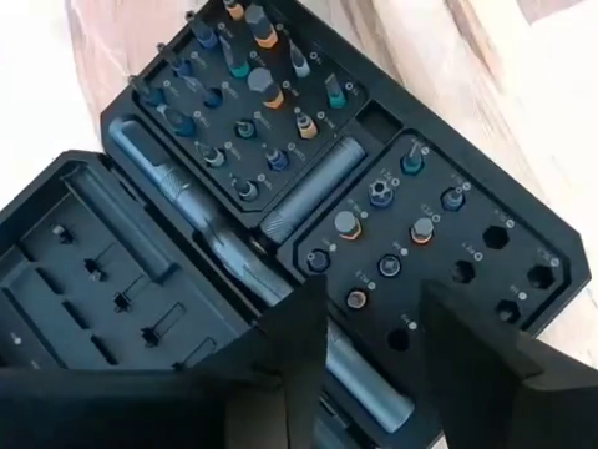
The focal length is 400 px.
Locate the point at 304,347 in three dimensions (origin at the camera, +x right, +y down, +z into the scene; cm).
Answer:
(0.1, 2.1, 7.1)

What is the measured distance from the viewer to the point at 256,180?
13.3 cm

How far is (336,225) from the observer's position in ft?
0.396

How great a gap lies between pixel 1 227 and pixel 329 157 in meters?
0.124

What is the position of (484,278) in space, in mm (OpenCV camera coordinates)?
(52, 15, 109)

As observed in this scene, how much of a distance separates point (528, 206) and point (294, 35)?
0.305ft

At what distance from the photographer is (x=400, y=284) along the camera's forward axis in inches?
4.48

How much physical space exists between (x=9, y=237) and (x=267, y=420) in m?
0.151

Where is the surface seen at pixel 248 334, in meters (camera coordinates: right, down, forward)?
(-0.009, 0.019, 0.072)

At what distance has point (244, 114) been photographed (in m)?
0.137

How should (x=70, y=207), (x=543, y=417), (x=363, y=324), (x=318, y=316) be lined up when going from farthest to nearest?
(x=70, y=207) → (x=363, y=324) → (x=318, y=316) → (x=543, y=417)

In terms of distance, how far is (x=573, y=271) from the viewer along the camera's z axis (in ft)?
0.345

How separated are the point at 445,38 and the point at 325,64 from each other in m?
0.053

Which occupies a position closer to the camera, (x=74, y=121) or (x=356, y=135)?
(x=356, y=135)

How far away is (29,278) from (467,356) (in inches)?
6.10

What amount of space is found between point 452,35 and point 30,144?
0.596 feet

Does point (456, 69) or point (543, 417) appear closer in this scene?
point (543, 417)

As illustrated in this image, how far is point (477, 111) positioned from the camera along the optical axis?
143mm

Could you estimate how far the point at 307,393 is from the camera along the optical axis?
0.074 m

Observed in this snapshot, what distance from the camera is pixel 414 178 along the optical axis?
121mm

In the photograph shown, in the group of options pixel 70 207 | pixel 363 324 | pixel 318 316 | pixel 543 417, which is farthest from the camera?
pixel 70 207

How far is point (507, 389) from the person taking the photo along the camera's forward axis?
63mm

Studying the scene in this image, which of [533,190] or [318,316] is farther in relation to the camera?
[533,190]
